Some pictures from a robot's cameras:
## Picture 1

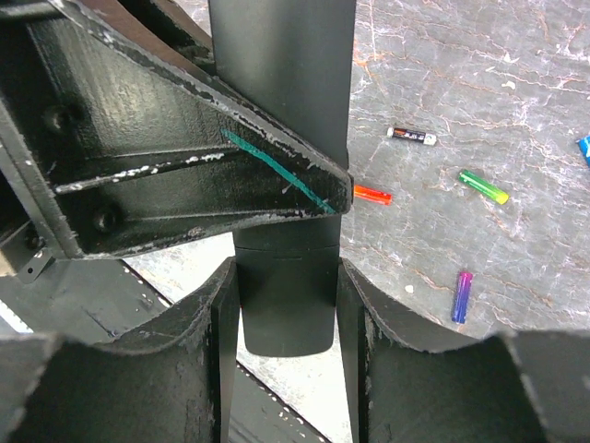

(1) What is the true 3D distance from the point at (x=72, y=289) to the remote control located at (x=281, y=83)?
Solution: 36.8 centimeters
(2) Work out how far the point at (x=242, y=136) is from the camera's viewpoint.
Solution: 9.8 centimeters
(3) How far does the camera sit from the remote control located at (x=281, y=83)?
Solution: 9.6 centimeters
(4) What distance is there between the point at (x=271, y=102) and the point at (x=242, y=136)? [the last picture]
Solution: 1.2 centimeters
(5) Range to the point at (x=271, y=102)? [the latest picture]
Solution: 9.9 centimeters
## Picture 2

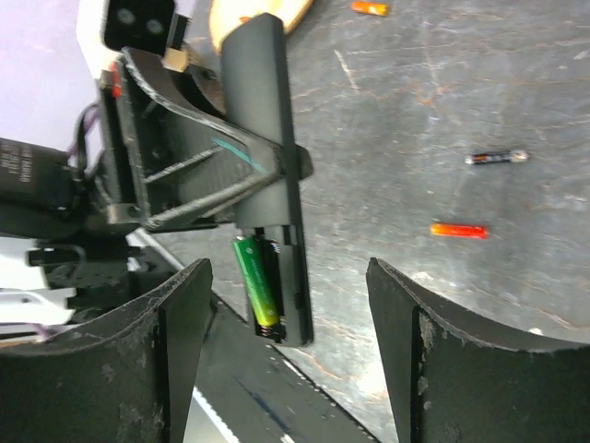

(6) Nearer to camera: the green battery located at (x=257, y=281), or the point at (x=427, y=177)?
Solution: the green battery located at (x=257, y=281)
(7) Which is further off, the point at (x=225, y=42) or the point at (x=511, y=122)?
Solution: the point at (x=511, y=122)
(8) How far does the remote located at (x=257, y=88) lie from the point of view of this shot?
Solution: 16.0 centimeters
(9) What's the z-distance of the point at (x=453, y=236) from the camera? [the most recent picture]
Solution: 30.6 centimeters
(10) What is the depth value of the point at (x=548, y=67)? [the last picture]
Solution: 28.1 centimeters
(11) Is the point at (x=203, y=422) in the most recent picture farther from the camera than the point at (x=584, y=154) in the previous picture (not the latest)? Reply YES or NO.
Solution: YES
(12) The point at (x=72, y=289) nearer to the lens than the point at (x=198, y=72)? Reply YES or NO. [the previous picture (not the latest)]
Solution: NO
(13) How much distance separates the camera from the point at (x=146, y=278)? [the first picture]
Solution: 35.9 centimeters
